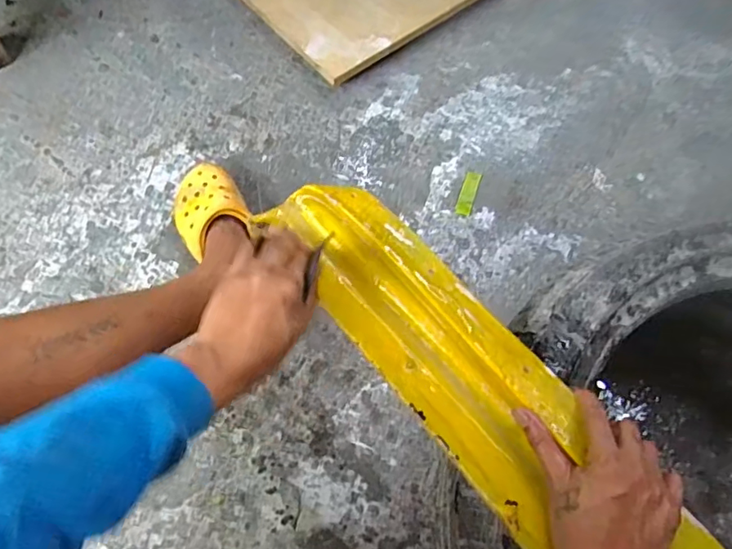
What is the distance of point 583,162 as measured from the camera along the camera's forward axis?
0.932 meters

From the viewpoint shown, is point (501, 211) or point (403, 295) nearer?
point (403, 295)

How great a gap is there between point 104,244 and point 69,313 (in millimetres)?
332

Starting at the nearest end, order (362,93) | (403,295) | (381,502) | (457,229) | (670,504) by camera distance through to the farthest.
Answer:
(670,504)
(403,295)
(381,502)
(457,229)
(362,93)

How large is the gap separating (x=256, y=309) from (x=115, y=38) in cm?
82.5

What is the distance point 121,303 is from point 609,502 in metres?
0.497

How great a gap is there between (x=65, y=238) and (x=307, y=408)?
1.520 feet

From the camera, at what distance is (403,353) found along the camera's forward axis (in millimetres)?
496

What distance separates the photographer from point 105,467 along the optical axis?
334mm

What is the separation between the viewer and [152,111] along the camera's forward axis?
3.115 ft

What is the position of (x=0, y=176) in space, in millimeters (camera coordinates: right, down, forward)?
(-593, -160, 885)

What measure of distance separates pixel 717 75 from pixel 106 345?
1.149 m

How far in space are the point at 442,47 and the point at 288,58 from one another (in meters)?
0.290

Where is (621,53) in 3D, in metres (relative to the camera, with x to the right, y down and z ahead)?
(0.499, -0.432, 1.065)

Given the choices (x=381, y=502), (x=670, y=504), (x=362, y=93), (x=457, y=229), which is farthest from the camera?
(x=362, y=93)

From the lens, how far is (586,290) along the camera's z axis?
555 mm

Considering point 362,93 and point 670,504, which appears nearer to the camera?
point 670,504

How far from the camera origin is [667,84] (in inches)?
40.76

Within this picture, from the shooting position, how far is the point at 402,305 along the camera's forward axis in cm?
52.1

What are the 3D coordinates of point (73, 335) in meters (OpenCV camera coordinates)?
(-0.280, 0.058, 0.521)

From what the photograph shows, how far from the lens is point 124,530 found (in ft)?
2.200

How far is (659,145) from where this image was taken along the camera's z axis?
968mm
